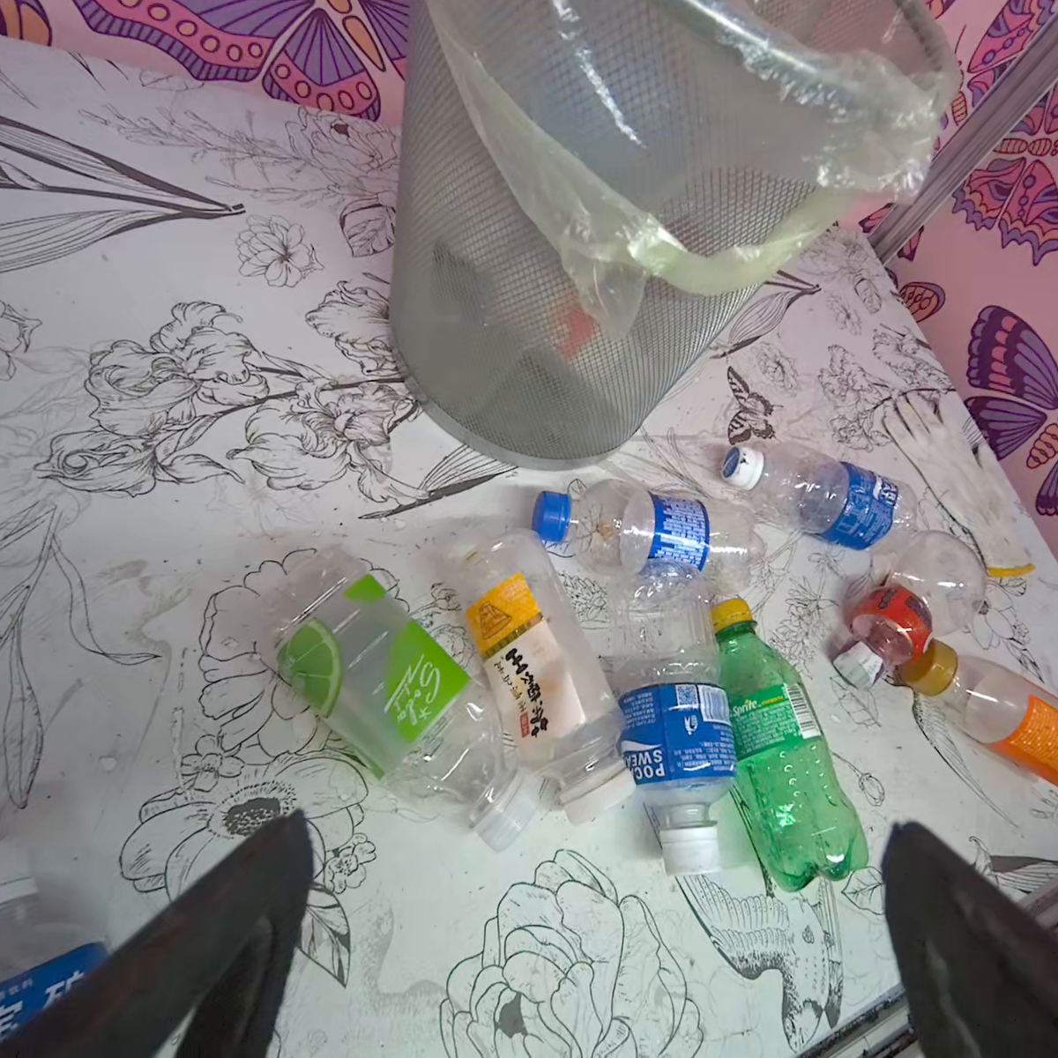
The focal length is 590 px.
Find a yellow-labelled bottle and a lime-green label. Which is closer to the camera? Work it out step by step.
Yellow-labelled bottle: pixel (1001, 707), depth ≈ 45.0 cm
Lime-green label: pixel (425, 677), depth ≈ 28.5 cm
Compare the depths: 28.5 < 45.0
Answer: lime-green label
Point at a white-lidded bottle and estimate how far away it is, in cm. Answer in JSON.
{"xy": [548, 681], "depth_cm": 31.8}
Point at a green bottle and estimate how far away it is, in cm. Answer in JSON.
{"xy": [795, 806], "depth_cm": 33.8}
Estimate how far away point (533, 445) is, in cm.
40.7
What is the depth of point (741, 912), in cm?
35.2
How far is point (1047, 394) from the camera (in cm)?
70.4
